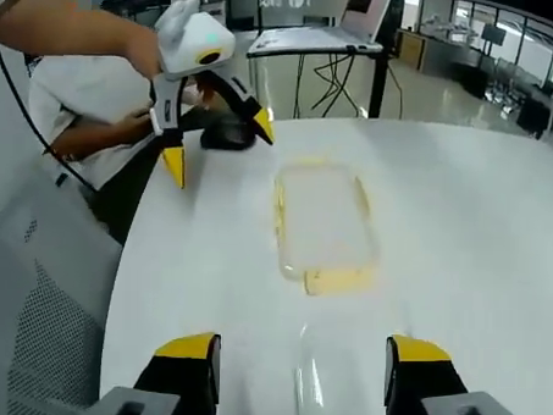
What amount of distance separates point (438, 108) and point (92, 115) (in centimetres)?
316.5

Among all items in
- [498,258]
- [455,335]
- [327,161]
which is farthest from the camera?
[327,161]

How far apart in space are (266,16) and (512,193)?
5.273m

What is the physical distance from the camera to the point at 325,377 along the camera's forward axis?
173mm

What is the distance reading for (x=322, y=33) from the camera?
0.530m

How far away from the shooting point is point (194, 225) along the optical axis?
30.1 cm

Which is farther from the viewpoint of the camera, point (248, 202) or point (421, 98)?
point (421, 98)

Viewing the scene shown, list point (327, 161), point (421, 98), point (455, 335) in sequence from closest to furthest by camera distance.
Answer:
point (455, 335) → point (327, 161) → point (421, 98)

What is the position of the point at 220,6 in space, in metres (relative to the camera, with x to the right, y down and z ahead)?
(-1.243, -4.046, 3.948)

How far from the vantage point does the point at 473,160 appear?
1.251 ft

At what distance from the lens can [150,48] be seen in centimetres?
24.0

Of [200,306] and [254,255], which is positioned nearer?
[200,306]

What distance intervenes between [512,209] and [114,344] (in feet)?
1.864

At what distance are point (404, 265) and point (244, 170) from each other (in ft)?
0.824

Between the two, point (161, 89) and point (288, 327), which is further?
point (161, 89)

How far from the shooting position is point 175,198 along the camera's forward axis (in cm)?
33.9

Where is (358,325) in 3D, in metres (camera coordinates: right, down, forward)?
(0.071, 0.105, 0.204)

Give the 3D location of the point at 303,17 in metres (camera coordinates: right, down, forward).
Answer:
(0.418, -3.634, 3.919)

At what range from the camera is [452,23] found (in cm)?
283.6

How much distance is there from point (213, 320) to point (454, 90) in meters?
4.366

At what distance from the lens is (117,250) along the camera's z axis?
0.280m

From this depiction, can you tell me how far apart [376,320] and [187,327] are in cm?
17.4

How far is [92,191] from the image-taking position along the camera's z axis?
60.9 cm
